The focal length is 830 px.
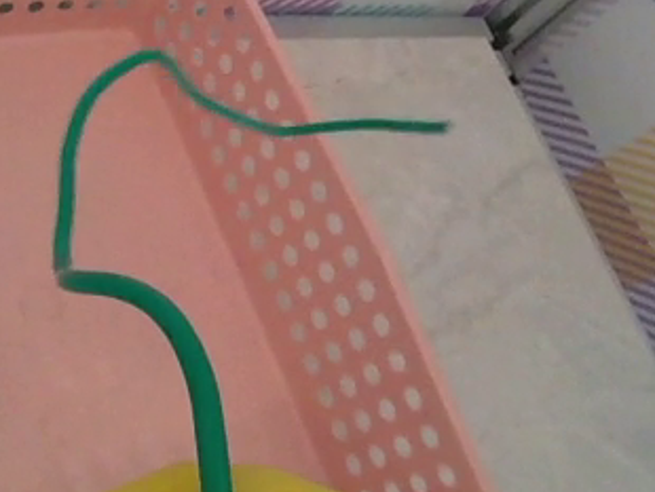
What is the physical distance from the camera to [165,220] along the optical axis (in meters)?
0.373

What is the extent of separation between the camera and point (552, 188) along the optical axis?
54.4cm

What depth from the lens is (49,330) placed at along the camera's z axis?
32.3cm

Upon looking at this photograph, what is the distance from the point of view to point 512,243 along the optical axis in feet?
1.642

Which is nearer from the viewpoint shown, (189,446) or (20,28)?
(189,446)

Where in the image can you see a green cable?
[62,195]

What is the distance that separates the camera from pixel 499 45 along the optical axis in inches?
24.80

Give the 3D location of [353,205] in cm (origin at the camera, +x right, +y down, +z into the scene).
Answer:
(0.9, -1.6, 32.9)

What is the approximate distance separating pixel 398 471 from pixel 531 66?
40.1cm

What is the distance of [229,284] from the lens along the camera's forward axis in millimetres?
378

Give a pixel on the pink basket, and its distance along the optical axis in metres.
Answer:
(360,300), 0.336 metres

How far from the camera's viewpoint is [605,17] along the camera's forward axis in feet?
1.956

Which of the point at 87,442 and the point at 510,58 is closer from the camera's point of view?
the point at 87,442

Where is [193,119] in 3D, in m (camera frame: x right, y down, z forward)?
(-0.064, -0.060, 0.388)

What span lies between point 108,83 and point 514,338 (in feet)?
0.832

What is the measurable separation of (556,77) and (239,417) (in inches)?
15.71

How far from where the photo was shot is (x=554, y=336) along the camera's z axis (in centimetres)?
48.5

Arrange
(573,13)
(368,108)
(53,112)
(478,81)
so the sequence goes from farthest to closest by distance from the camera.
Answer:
(573,13)
(478,81)
(368,108)
(53,112)

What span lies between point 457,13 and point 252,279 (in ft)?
1.042
